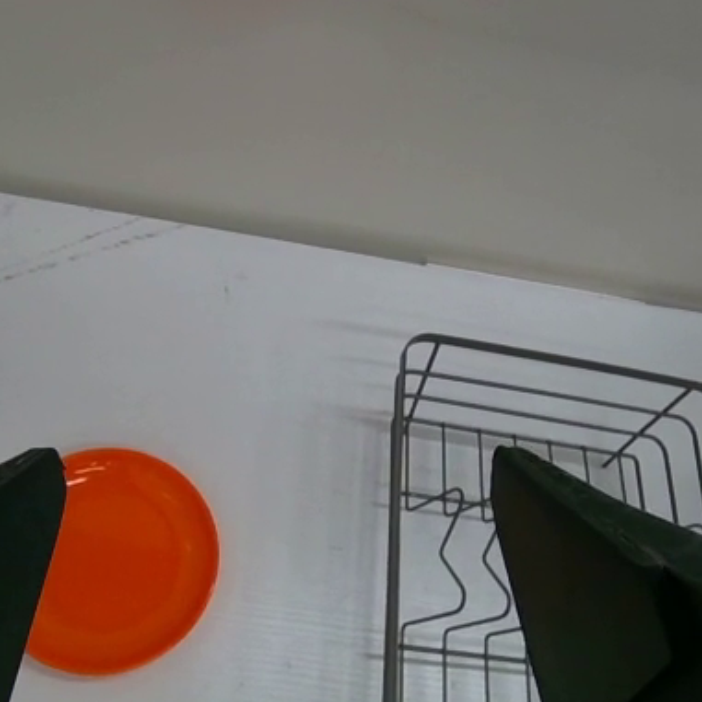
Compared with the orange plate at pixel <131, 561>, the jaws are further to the right in the image.
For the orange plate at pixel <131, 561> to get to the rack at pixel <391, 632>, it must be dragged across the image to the right.
